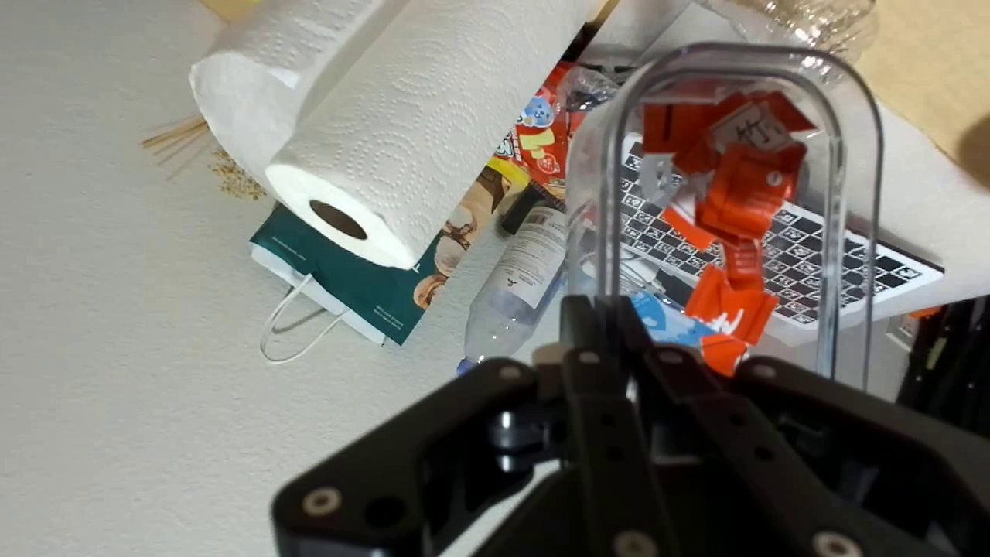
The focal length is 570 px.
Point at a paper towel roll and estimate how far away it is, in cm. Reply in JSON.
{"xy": [383, 157], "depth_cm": 33.5}
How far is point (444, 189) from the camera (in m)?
0.37
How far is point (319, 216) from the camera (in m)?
0.39
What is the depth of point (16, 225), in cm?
69.0
